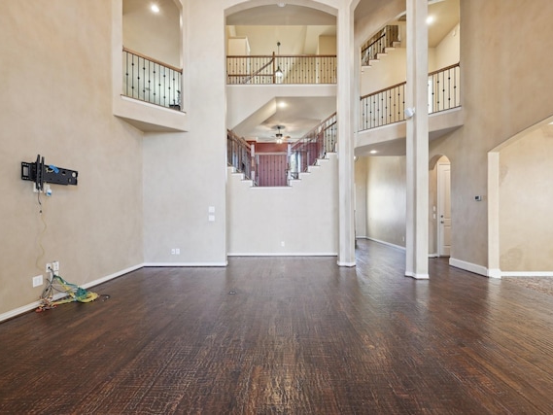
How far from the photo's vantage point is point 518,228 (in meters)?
5.50

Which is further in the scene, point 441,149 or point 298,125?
point 298,125

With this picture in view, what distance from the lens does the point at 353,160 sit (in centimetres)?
636

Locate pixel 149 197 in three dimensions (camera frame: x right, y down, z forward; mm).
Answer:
(-2864, -220, 6327)

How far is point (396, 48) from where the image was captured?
858cm

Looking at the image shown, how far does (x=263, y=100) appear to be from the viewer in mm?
7899

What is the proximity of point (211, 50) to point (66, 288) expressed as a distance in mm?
5433

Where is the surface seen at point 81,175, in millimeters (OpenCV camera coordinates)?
(-3094, -509, 4481)

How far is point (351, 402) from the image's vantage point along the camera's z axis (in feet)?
5.85

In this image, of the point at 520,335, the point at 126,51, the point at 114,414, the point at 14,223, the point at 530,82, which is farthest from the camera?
the point at 126,51

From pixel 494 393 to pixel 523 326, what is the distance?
5.31 feet

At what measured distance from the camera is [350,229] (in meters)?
6.18

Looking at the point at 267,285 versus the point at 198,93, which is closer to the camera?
the point at 267,285

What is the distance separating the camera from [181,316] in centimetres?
334

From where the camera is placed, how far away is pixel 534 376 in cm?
203

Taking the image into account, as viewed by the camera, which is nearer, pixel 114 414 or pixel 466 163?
pixel 114 414

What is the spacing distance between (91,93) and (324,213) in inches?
218

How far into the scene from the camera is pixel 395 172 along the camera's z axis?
30.4 feet

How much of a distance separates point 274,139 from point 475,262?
10225 mm

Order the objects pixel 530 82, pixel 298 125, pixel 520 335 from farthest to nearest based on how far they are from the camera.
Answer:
pixel 298 125
pixel 530 82
pixel 520 335

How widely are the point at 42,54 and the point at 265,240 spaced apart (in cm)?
551

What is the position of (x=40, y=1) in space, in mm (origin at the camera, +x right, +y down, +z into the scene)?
(-3130, -2735, 3763)

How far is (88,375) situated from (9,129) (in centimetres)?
305
